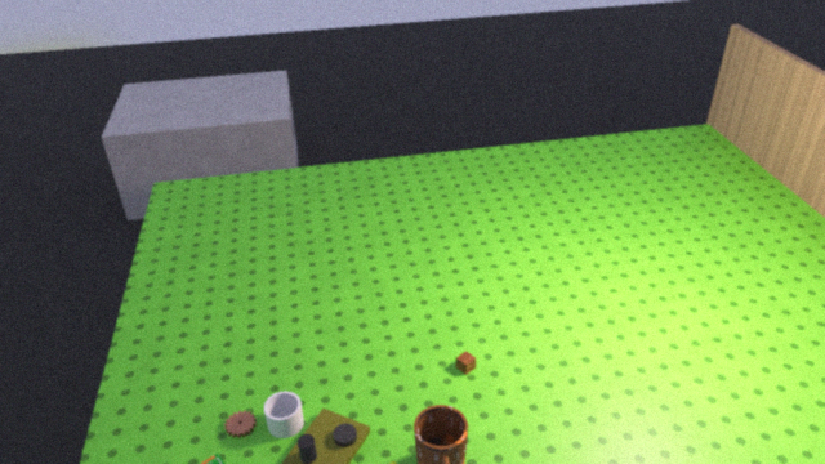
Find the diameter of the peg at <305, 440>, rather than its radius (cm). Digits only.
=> 3
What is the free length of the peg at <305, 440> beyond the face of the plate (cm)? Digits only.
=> 4
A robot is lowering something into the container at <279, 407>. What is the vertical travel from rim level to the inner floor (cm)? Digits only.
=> 4
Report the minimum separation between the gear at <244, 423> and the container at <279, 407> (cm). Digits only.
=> 2
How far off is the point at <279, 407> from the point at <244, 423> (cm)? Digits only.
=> 6
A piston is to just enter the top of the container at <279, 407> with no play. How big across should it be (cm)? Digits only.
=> 5
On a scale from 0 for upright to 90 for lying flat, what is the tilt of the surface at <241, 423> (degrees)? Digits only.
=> 90
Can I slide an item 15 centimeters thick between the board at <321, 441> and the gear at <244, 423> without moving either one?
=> no
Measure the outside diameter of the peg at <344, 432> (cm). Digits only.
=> 4
